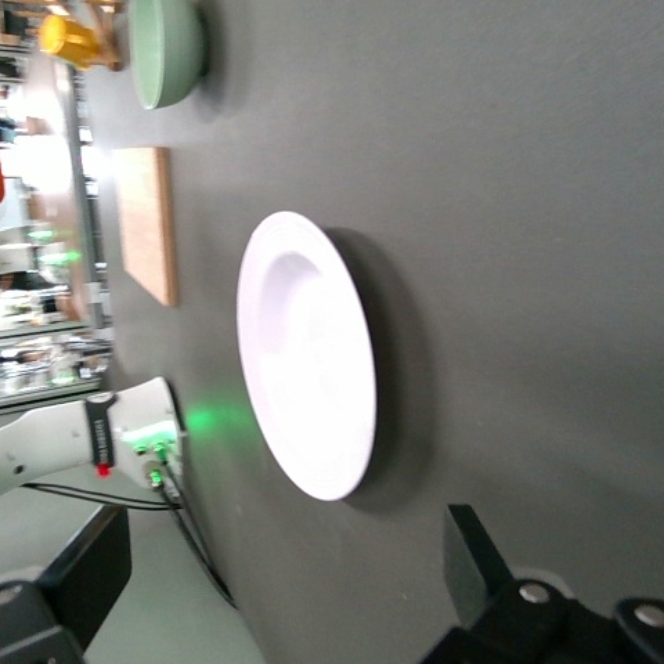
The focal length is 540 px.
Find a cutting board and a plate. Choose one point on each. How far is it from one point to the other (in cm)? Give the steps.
Cutting board: pixel (139, 166), depth: about 84.6 cm
Plate: pixel (305, 345), depth: about 44.1 cm
Gap in the image plane: about 38.4 cm
Depth gap = 84.6 - 44.1 = 40.5 cm
Straight-line distance = sqrt(gap in the image plane^2 + depth gap^2) = sqrt(38.4^2 + 40.5^2) = 55.8 cm
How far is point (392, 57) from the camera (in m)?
0.312
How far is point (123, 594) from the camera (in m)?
0.823
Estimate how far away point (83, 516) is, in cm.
97.2
